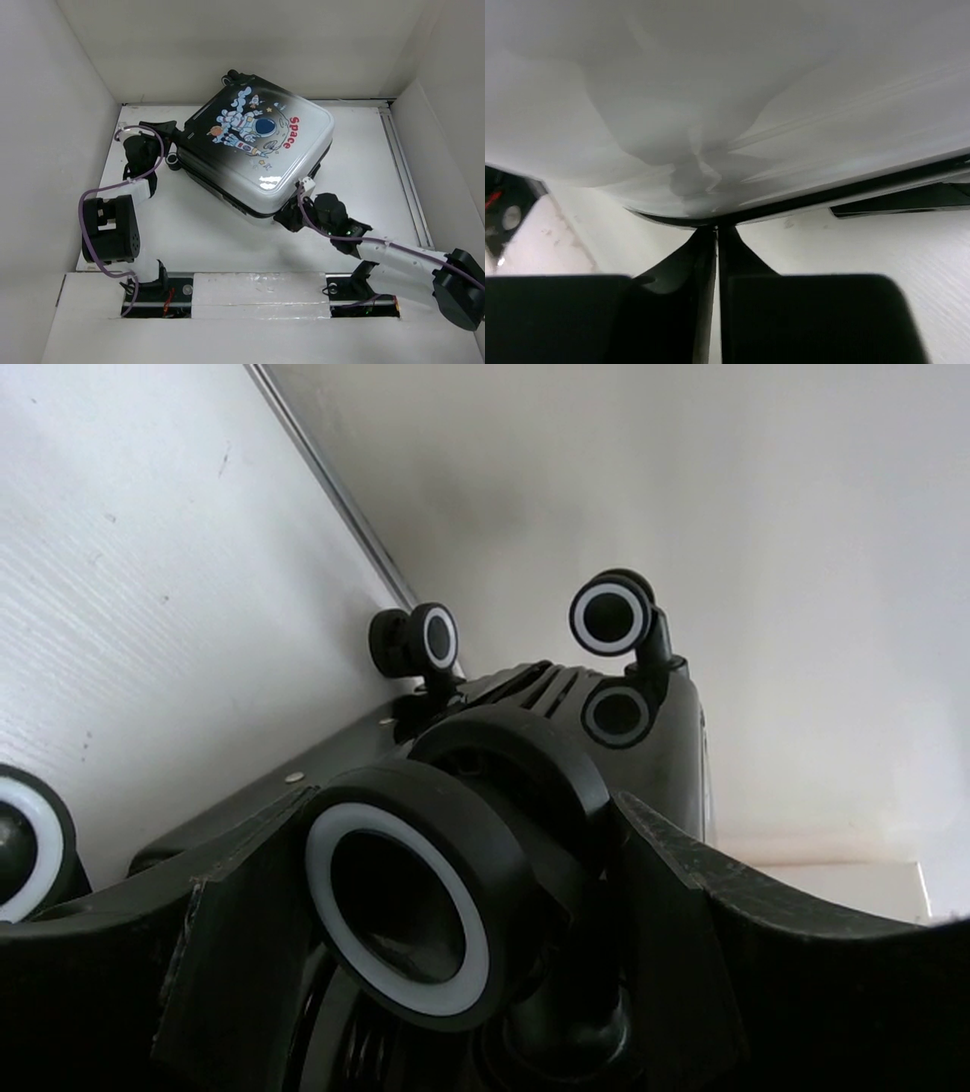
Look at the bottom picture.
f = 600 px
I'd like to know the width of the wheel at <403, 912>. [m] 0.049 m.
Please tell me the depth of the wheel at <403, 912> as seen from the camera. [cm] 11.0 cm.
